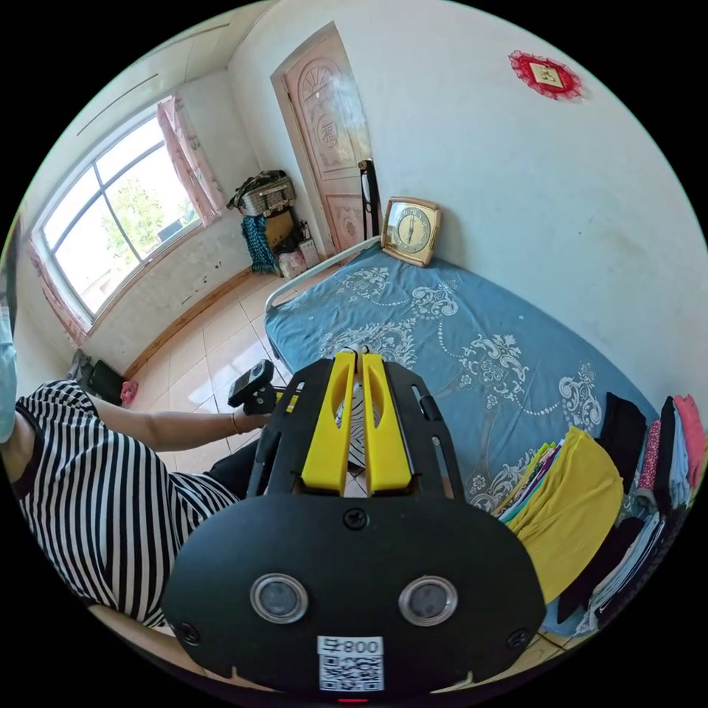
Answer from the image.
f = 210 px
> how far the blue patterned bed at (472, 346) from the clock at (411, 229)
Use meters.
0.933
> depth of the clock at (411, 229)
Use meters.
1.241
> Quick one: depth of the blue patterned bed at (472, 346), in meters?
0.872
